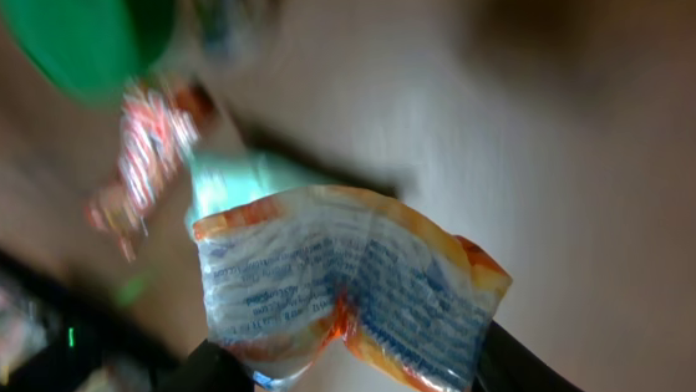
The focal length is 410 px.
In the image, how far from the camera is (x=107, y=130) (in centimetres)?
28.7

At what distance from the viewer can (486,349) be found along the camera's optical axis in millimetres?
70

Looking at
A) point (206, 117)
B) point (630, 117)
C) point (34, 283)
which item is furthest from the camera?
point (34, 283)

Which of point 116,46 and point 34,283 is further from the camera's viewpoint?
point 34,283

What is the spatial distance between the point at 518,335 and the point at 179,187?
9.25 inches

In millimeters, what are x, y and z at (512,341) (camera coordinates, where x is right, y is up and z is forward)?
(28, -25, 70)

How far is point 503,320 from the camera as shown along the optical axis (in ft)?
0.717

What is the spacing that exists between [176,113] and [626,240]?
23.5cm

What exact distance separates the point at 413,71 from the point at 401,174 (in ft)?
0.169

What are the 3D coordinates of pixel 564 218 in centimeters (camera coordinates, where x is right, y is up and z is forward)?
(9.5, -1.0, 17.7)

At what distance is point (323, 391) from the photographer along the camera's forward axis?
33.5cm

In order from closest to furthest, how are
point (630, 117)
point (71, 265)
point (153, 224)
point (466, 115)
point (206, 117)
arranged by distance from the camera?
point (630, 117)
point (466, 115)
point (206, 117)
point (153, 224)
point (71, 265)

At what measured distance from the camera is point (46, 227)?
1.357ft

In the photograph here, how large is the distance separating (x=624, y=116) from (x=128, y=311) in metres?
0.461

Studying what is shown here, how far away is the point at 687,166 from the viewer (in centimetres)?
14.8

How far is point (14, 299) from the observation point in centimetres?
50.1

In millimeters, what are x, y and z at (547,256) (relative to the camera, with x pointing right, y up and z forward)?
(93, -29, 190)

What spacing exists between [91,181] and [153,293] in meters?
0.119

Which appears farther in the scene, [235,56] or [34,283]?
[34,283]

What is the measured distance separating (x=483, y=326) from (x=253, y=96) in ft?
0.595

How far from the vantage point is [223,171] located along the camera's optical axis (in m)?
0.212

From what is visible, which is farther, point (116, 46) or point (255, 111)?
point (255, 111)

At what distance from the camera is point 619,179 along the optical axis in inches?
6.29
